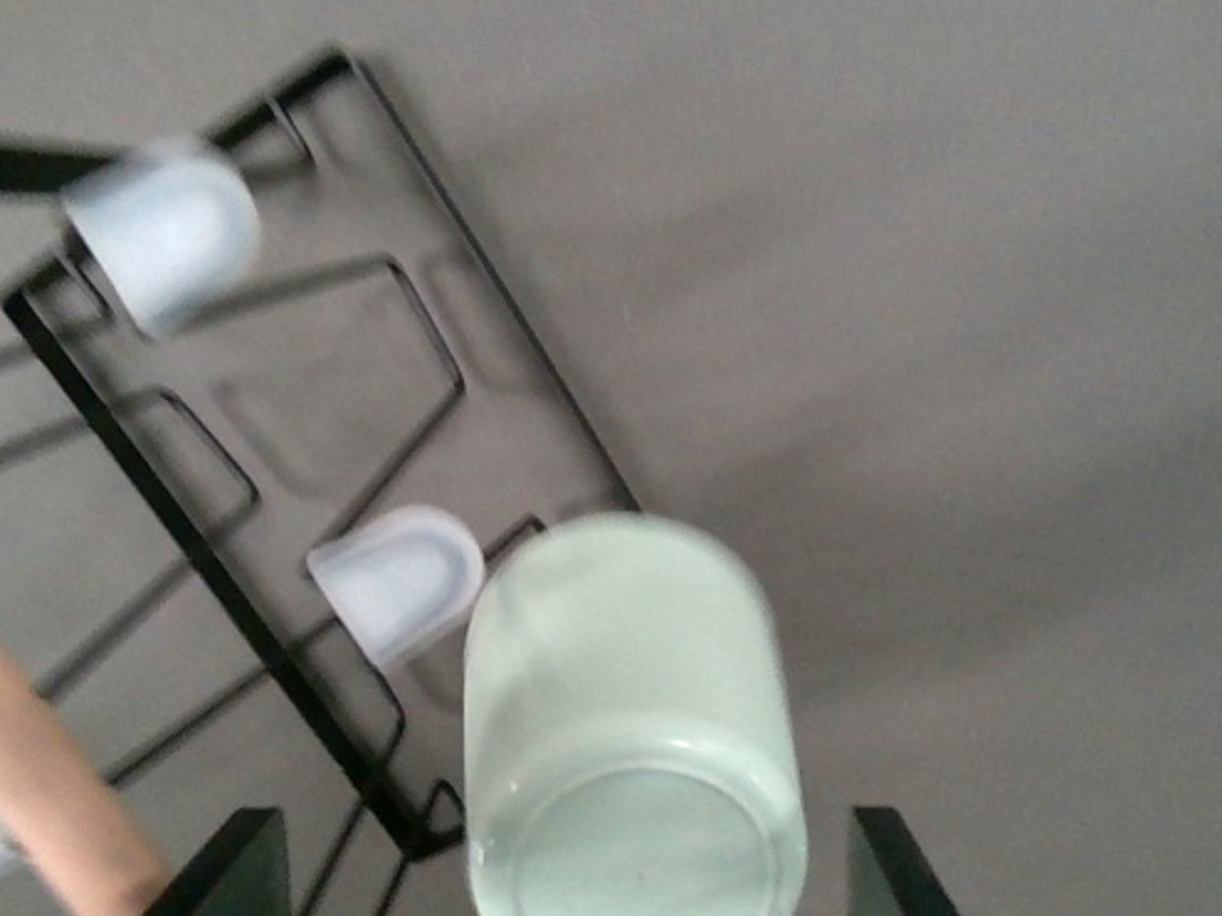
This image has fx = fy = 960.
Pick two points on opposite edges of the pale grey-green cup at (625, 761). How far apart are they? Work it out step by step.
Real span ~ 5.6 cm
Edge pixels: (465, 761), (796, 761)
Span in the image = 796 - 465 = 331 px
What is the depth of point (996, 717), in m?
0.321
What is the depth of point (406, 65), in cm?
27.0
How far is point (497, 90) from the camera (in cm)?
27.1
